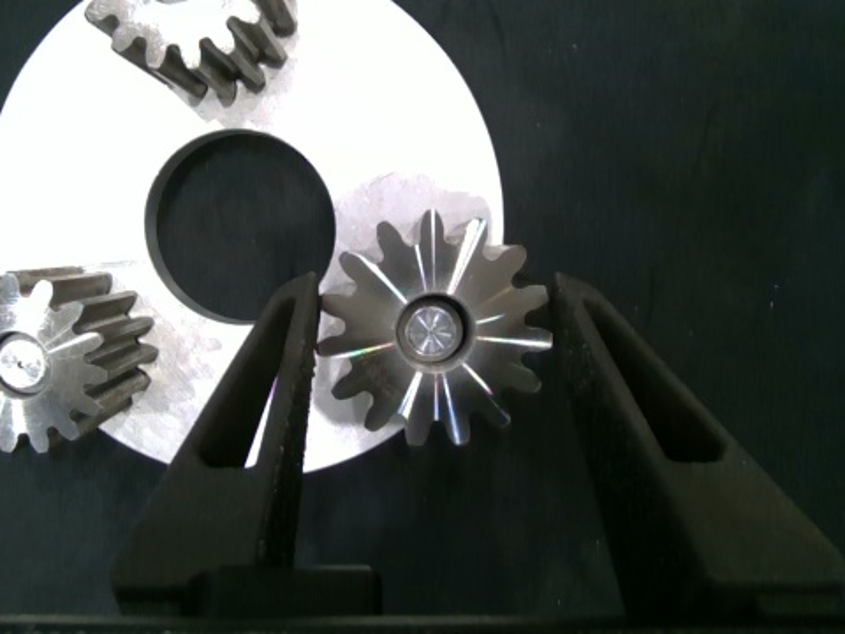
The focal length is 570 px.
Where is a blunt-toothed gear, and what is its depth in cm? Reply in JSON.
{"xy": [46, 353], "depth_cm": 12.9}
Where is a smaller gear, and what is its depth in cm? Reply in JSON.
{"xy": [235, 27], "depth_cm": 12.0}
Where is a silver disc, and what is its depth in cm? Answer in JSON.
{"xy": [367, 103], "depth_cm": 14.5}
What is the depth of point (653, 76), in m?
0.147
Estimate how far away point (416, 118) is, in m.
0.145
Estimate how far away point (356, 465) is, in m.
0.166
